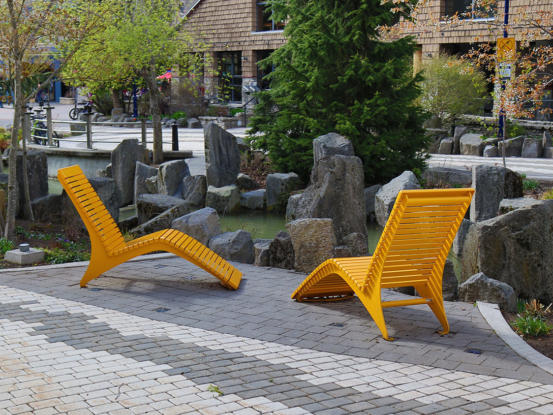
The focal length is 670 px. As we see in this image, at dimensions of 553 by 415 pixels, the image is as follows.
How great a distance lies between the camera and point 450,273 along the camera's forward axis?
7.02m

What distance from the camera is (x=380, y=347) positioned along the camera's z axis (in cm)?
513

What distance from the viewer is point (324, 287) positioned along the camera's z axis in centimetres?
633

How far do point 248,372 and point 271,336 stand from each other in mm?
819

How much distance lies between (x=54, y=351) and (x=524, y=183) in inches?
463

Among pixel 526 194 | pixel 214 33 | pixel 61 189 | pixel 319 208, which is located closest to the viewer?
pixel 319 208

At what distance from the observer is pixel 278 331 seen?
5.51 meters

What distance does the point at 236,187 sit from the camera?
1483 centimetres

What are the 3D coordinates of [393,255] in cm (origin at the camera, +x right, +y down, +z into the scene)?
(91, 37, 531)

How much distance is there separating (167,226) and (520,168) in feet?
33.7

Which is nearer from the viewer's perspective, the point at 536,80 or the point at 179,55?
the point at 536,80

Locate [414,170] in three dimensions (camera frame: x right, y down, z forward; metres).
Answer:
(3.08, -0.83, 15.09)

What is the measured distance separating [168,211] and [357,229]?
2.91 metres

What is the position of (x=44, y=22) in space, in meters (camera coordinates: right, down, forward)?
(-3.00, -2.39, 8.65)

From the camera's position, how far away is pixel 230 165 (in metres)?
15.8

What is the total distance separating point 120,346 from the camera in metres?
5.01

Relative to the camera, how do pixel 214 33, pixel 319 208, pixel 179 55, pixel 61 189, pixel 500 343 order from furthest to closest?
pixel 214 33
pixel 179 55
pixel 61 189
pixel 319 208
pixel 500 343

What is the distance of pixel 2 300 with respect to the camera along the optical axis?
249 inches

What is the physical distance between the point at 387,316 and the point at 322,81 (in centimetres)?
1000

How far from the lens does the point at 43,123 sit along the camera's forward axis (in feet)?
83.8

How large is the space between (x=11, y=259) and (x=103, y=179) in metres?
4.10

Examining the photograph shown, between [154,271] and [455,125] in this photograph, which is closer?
[154,271]

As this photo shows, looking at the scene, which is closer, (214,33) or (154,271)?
(154,271)
